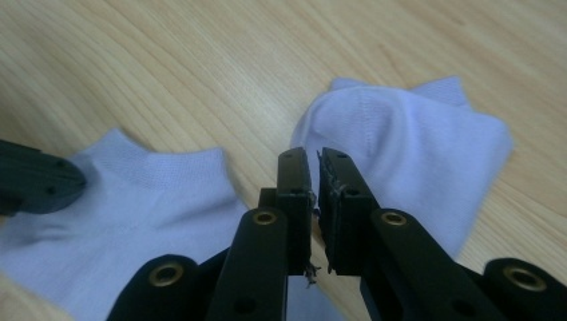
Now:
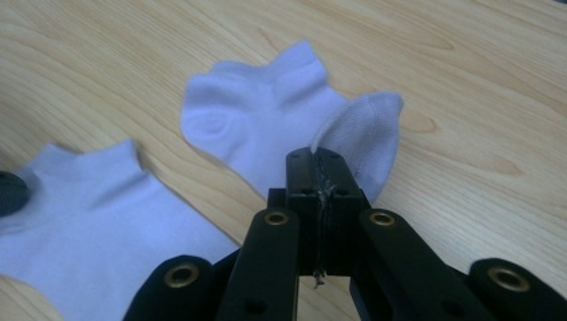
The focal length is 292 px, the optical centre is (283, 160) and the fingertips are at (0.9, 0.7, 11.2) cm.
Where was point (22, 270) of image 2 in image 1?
[62, 293]
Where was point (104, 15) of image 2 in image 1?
out of view
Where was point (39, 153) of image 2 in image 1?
[101, 137]
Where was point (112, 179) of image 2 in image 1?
[192, 196]
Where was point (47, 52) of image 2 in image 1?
[123, 12]
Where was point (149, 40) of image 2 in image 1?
[248, 26]
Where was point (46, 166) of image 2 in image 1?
[108, 158]
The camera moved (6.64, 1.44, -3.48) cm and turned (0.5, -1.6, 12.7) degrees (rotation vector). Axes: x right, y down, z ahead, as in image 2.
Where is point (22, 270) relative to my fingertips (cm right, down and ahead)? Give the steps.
Match in image 1: (62, 293)
Lens distortion: small
Without the rotation = (62, 293) rotated by (-0.5, 1.6, -12.7) degrees = (108, 337)
Disparity in x = 108 - 22 = 86 px
Pixels from centre = 108 - 283 = -175 px
Depth = (focal length * move right - pixels from centre * move ahead) / disparity = (292 * 6.64 - (-175) * (-3.48)) / 86 = (1938.88 - 609) / 86 = 1329.88 / 86 = 15.5 cm
Right of the camera: about -14.0 cm
Down from the camera: about 5.9 cm
Offset = (right, down, depth) - fingertips = (-14.0, 5.9, 15.5) - (0.9, 0.7, 11.2) = (-14.9, 5.2, 4.3) cm
Between the fingers? no
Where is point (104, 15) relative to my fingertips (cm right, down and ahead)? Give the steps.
Match in image 1: out of view, so can't triangulate
Estimated depth: about 22.8 cm
Right of the camera: about -14.1 cm
Down from the camera: about -11.5 cm
Offset = (right, down, depth) - fingertips = (-14.1, -11.5, 22.8) - (0.9, 0.7, 11.2) = (-15.0, -12.2, 11.6) cm
Between the fingers? no
